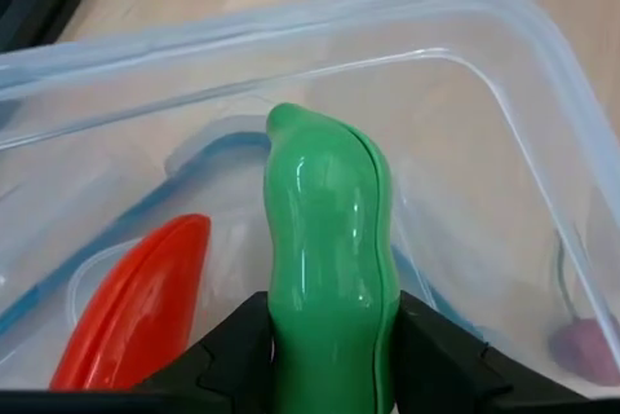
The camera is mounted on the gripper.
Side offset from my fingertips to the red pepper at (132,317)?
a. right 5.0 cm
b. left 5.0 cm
b

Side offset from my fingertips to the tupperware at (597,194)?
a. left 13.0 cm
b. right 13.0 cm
b

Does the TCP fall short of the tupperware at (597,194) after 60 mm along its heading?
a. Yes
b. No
a

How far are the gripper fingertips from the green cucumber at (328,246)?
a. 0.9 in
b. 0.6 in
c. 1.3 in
c

